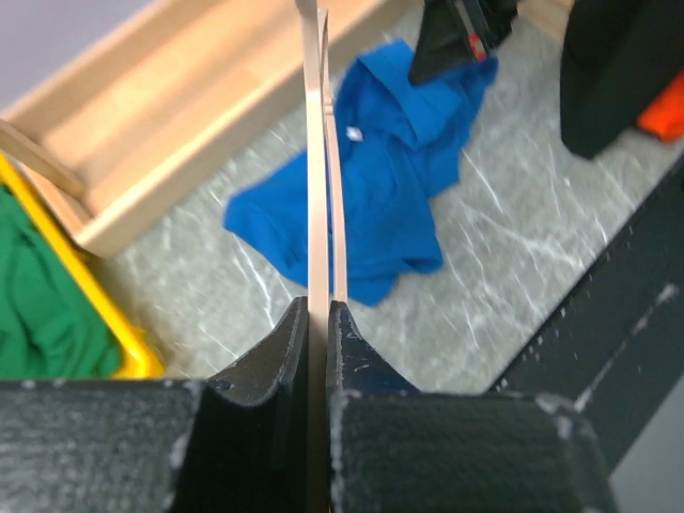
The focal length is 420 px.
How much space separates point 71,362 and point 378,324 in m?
0.32

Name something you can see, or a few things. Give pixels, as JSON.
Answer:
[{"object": "hanger", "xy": [319, 160]}]

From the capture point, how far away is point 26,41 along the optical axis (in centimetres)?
55.5

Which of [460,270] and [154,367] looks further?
[460,270]

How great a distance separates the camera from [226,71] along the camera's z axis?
1.862 feet

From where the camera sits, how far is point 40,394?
0.03 meters

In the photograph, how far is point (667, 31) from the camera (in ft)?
1.17

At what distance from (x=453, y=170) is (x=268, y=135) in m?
0.23

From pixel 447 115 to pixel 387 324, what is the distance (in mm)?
221

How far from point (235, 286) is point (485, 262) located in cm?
27.6

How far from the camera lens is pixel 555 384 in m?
0.40

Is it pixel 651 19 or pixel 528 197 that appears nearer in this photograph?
pixel 651 19

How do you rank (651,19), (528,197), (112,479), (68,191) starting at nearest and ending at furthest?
(112,479) → (651,19) → (528,197) → (68,191)

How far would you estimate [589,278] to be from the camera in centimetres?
43.3

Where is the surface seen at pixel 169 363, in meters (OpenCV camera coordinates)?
(-0.185, 0.113, 0.450)

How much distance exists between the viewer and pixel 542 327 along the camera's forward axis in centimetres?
42.3

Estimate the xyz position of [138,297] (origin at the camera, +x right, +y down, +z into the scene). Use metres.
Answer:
(-0.232, 0.044, 0.478)

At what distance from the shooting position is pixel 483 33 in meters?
0.33
